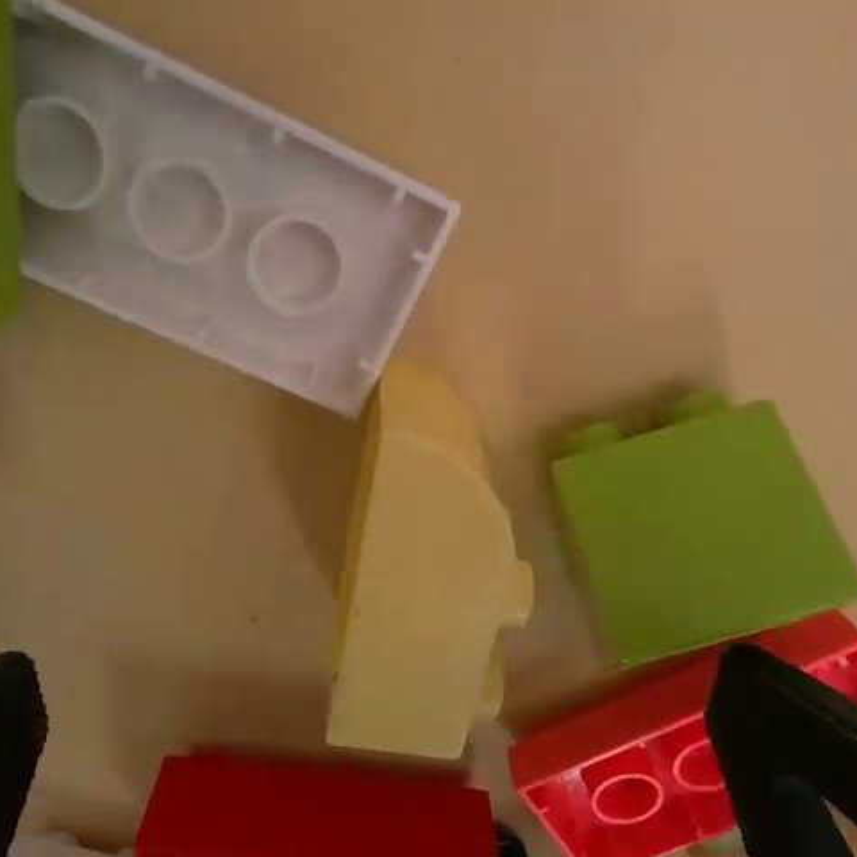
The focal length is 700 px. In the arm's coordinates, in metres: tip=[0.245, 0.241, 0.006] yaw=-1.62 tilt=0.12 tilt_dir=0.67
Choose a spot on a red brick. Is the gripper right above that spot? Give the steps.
Red brick: pixel (315, 807)
Where the gripper would land: (379, 688)
Gap right in the image ≈ -0.014 m
Gap up in the image ≈ -0.048 m
Image right, in the arm's axes = (cos(yaw), sin(yaw)) = (cos(-1.62), sin(-1.62)) = (-0.049, -0.999)
Image up, in the arm's axes = (-sin(yaw), cos(yaw)) = (0.999, -0.049)
Move = gap right · image right + gap up · image up = -0.014 · (-0.049, -0.999) + (-0.048) · (0.999, -0.049) = (-0.047, 0.016) m
Goal = tip + move = (0.245, 0.241) + (-0.047, 0.016) = (0.198, 0.257) m
Distance to move = √((-0.047)² + 0.016²) = 0.050 m
Lined up (within 0.02 m)? 0.050 ≥ 0.02, so no
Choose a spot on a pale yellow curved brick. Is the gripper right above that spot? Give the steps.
Pale yellow curved brick: pixel (416, 581)
Where the gripper would land: (379, 688)
Gap right in the image ≈ 0.005 m
Gap up in the image ≈ 0.018 m
Image right, in the arm's axes = (cos(yaw), sin(yaw)) = (cos(-1.62), sin(-1.62)) = (-0.049, -0.999)
Image up, in the arm's axes = (-sin(yaw), cos(yaw)) = (0.999, -0.049)
Move = gap right · image right + gap up · image up = 0.005 · (-0.049, -0.999) + 0.018 · (0.999, -0.049) = (0.018, -0.006) m
Goal = tip + move = (0.245, 0.241) + (0.018, -0.006) = (0.263, 0.235) m
Distance to move = √(0.018² + (-0.006)²) = 0.019 m
Lined up (within 0.02 m)? 0.019 < 0.02, so yes
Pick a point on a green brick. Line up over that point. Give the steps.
Green brick: pixel (706, 525)
Where the gripper would land: (379, 688)
Gap right in the image ≈ 0.045 m
Gap up in the image ≈ 0.020 m
Image right, in the arm's axes = (cos(yaw), sin(yaw)) = (cos(-1.62), sin(-1.62)) = (-0.049, -0.999)
Image up, in the arm's axes = (-sin(yaw), cos(yaw)) = (0.999, -0.049)
Move = gap right · image right + gap up · image up = 0.045 · (-0.049, -0.999) + 0.020 · (0.999, -0.049) = (0.018, -0.046) m
Goal = tip + move = (0.245, 0.241) + (0.018, -0.046) = (0.263, 0.195) m
Distance to move = √(0.018² + (-0.046)²) = 0.049 m
Lined up already (within 0.02 m)? 0.049 ≥ 0.02, so no
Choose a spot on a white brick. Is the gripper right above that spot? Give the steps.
White brick: pixel (209, 208)
Where the gripper would land: (379, 688)
Gap right in the image ≈ -0.022 m
Gap up in the image ≈ 0.062 m
Image right, in the arm's axes = (cos(yaw), sin(yaw)) = (cos(-1.62), sin(-1.62)) = (-0.049, -0.999)
Image up, in the arm's axes = (-sin(yaw), cos(yaw)) = (0.999, -0.049)
Move = gap right · image right + gap up · image up = -0.022 · (-0.049, -0.999) + 0.062 · (0.999, -0.049) = (0.063, 0.019) m
Goal = tip + move = (0.245, 0.241) + (0.063, 0.019) = (0.308, 0.260) m
Distance to move = √(0.063² + 0.019²) = 0.066 m
Lined up (within 0.02 m)? 0.066 ≥ 0.02, so no
